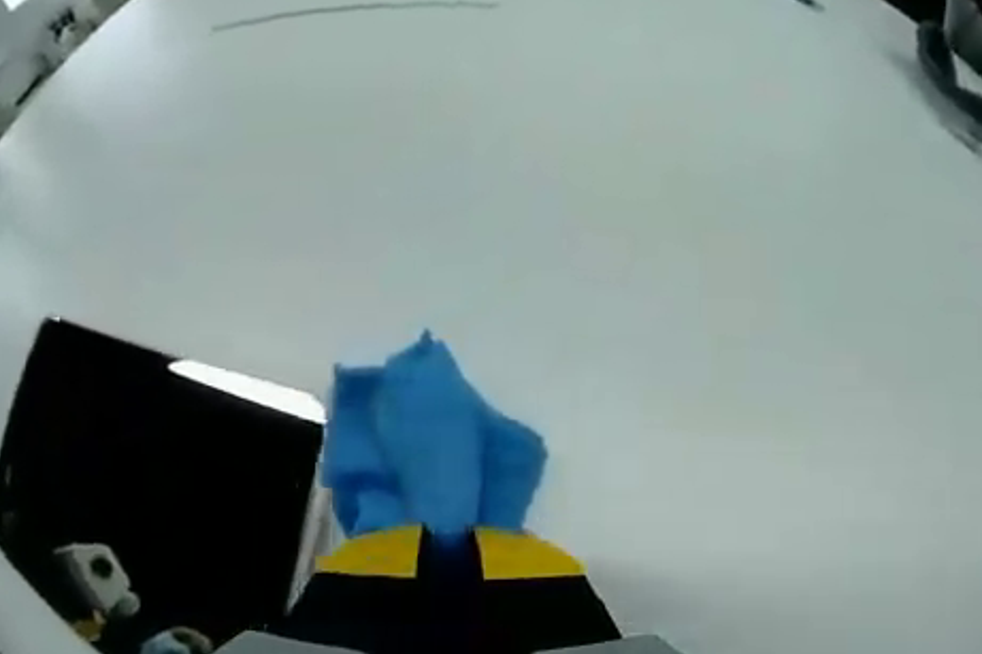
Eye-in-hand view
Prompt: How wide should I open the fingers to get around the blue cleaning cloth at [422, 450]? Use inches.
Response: 2.5 inches

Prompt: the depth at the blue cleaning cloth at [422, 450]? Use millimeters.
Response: 118 millimeters

